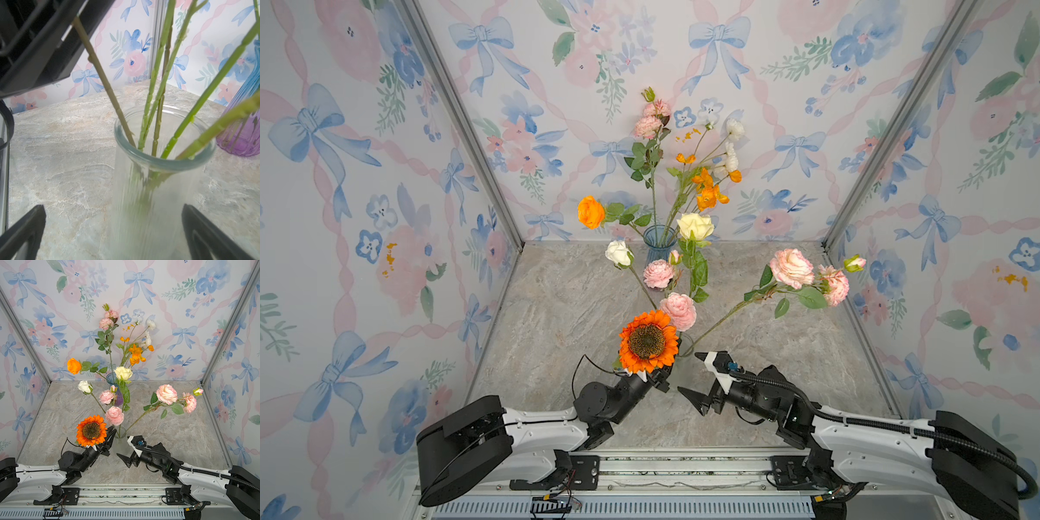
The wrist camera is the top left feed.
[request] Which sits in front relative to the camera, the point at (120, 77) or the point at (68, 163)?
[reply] point at (68, 163)
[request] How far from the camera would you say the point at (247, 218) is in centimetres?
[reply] 26.7
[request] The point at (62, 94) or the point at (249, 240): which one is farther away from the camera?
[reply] point at (62, 94)
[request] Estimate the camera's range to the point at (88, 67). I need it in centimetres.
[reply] 64.1
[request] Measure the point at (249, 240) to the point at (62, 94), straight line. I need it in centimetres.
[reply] 68.8
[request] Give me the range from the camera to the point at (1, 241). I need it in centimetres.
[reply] 5.8
